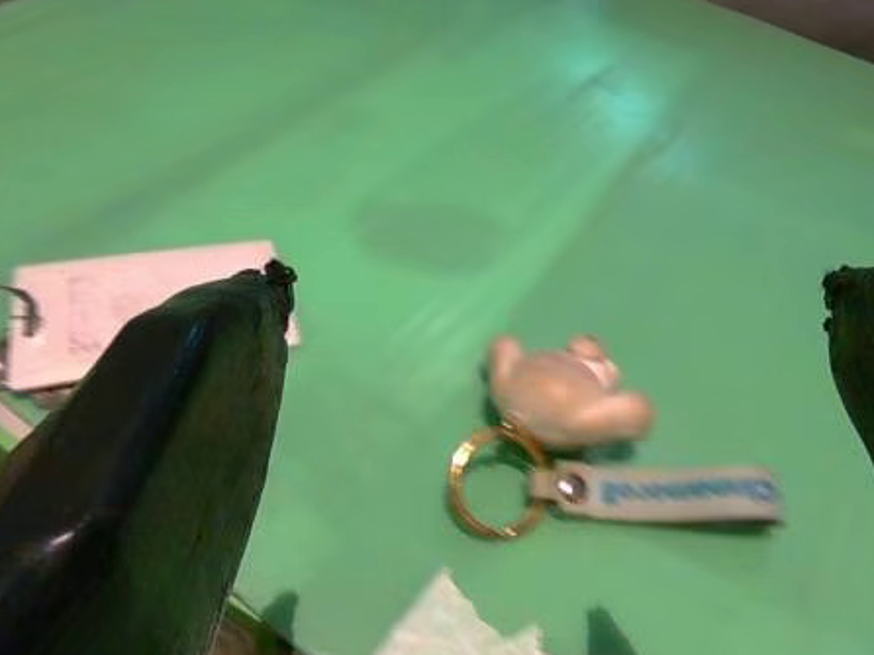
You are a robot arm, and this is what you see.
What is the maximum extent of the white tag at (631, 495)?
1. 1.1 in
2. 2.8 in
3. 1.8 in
2
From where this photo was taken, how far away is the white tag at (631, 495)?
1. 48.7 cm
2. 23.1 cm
2
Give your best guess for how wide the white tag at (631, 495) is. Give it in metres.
0.014 m
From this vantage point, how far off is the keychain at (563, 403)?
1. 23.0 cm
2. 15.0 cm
1
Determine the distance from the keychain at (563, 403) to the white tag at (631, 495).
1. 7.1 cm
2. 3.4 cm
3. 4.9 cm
2
